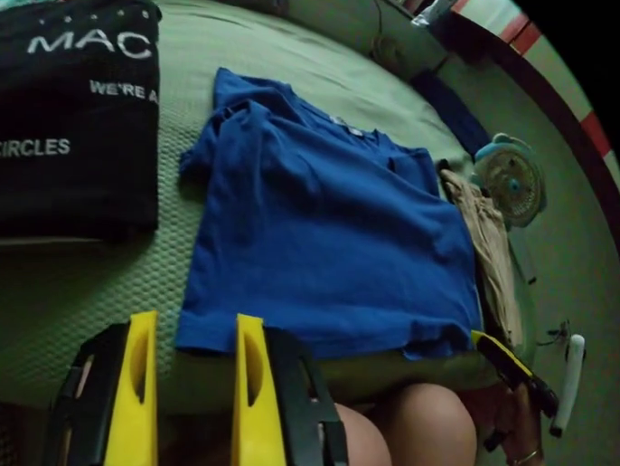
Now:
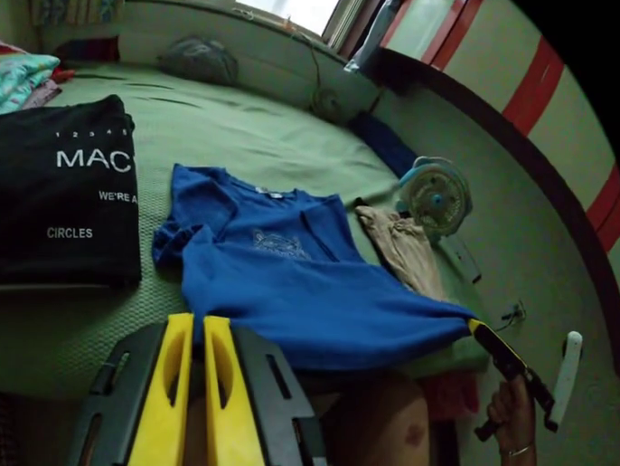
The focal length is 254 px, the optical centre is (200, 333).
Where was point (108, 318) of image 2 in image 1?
[97, 294]
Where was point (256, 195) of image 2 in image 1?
[331, 125]
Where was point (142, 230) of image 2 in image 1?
[163, 149]
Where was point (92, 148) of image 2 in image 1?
[90, 29]
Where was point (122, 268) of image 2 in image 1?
[123, 209]
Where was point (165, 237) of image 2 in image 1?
[199, 162]
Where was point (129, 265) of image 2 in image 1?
[137, 205]
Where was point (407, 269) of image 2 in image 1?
[492, 259]
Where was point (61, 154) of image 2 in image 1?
[38, 39]
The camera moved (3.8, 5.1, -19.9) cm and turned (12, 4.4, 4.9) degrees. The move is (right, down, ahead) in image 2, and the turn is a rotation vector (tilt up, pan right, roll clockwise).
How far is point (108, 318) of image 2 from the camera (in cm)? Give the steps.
In image 1: (97, 294)
Lens distortion: small
Without the rotation = (97, 294) rotated by (-12, -4.4, -4.9) degrees = (73, 357)
Disparity in y = 357 - 318 = 39 px
Pixels from centre = 357 - 333 = 24 px
Depth = (focal length * move down - pixels from centre * move ahead) / disparity = (254 * 5.1 - 24 * (-19.9)) / 39 = (1295.4 - (-477.6)) / 39 = 1773 / 39 = 45.5 cm
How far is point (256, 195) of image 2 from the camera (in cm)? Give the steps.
In image 1: (331, 125)
Lens distortion: too large to triangulate
Depth by eye ~ 67.9 cm
